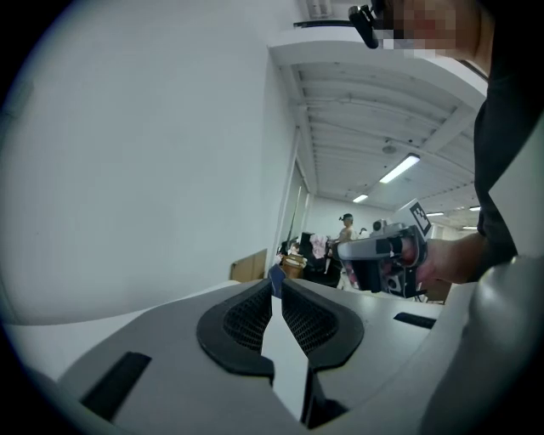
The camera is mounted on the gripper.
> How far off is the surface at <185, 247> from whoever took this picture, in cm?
around 50 cm
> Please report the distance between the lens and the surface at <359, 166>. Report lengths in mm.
around 2517 mm
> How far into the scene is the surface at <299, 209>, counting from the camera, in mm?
around 4074 mm
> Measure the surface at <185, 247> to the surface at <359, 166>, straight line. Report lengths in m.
around 3.38 m
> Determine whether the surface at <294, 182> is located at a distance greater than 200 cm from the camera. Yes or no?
yes
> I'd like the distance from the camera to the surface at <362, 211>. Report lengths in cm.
around 441 cm
